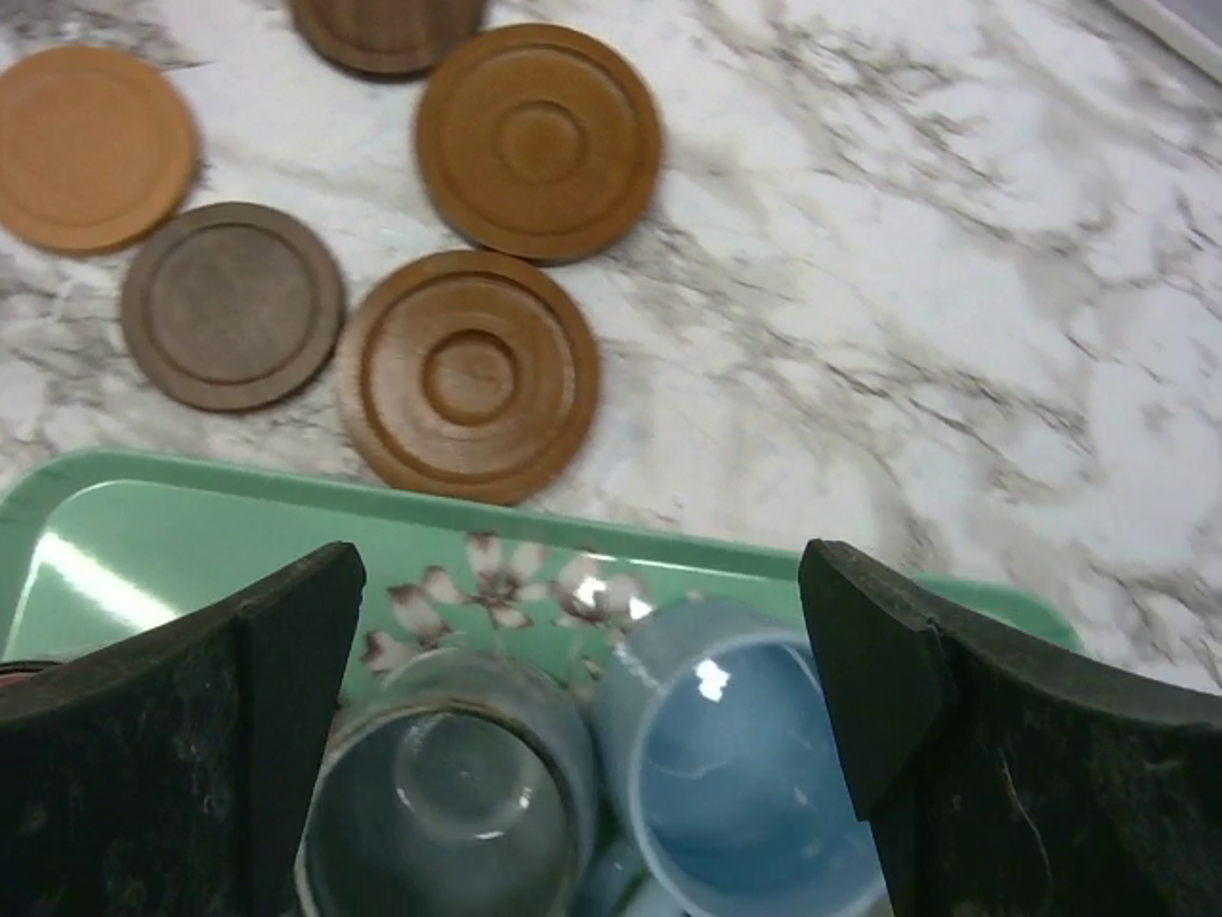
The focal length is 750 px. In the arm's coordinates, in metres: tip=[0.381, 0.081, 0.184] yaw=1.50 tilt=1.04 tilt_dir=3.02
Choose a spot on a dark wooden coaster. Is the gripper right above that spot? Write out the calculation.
Dark wooden coaster: at (231, 314)
Going straight down, the gripper lands at: (556, 567)
Gap right in the picture ≈ -0.135 m
Gap up in the picture ≈ 0.103 m
Picture right, in the arm's axes = (cos(yaw), sin(yaw)) = (cos(1.50), sin(1.50)) = (0.071, 0.997)
Picture up, in the arm's axes = (-sin(yaw), cos(yaw)) = (-0.997, 0.071)
Move = gap right × picture right + gap up × picture up = -0.135 × (0.071, 0.997) + 0.103 × (-0.997, 0.071) = (-0.112, -0.127) m
Goal = tip + move = (0.381, 0.081) + (-0.112, -0.127) = (0.269, -0.046) m
Distance to move = √((-0.112)² + (-0.127)²) = 0.169 m
Lined up (within 0.02 m)? 0.169 ≥ 0.02, so no
